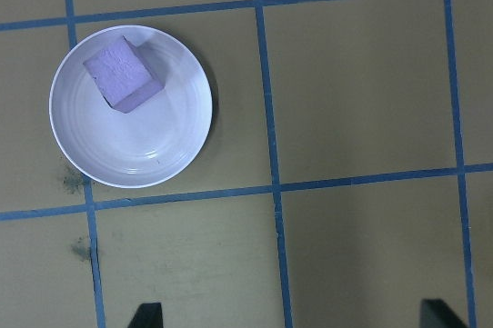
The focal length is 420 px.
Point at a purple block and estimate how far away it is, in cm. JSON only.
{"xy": [124, 79], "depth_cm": 47.6}
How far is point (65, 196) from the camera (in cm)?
54.2
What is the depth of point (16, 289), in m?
0.542
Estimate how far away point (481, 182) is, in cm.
54.7
